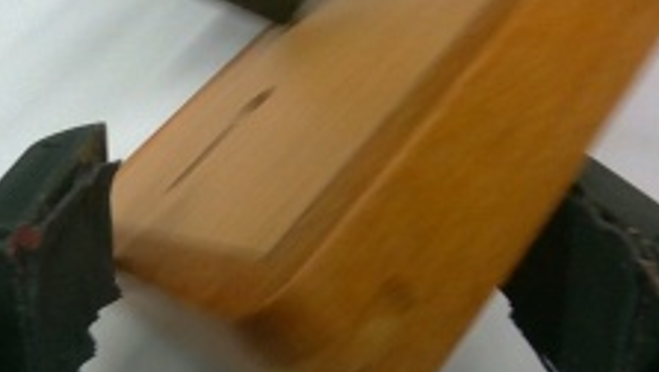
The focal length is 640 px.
(1) Is the spot at pixel (497,267) less than 3 centimetres from the camera? Format: JSON
Solution: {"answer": false}
(2) Is the spot at pixel (607,370) less than 4 centimetres from the camera? Format: JSON
Solution: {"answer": false}
(3) Is the spot at pixel (96,193) less than 20 centimetres from the camera? Format: JSON
Solution: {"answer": true}
(4) Is the spot at pixel (421,163) less than 9 centimetres from the camera? Format: JSON
Solution: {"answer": true}
(5) Is the spot at pixel (539,48) less than 20 centimetres from the camera? Format: JSON
Solution: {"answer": true}
